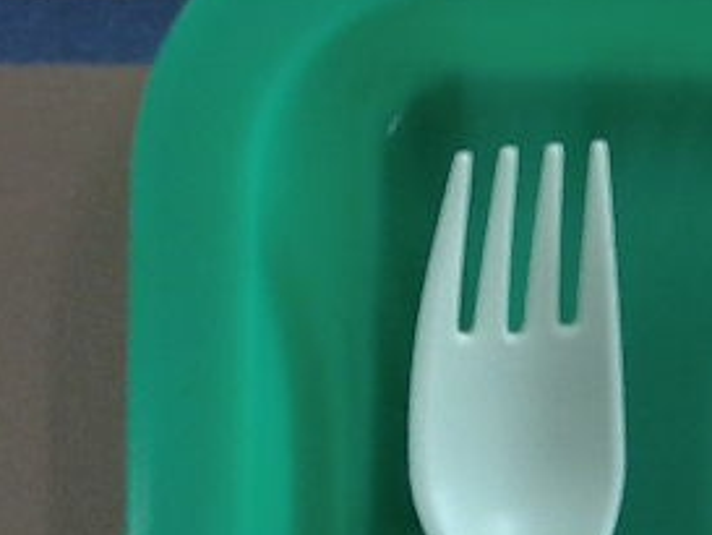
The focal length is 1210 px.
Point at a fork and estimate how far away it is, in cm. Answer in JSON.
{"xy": [522, 395], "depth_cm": 14.9}
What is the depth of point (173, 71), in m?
0.139
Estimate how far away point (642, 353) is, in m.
0.162
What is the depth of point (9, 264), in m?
0.168
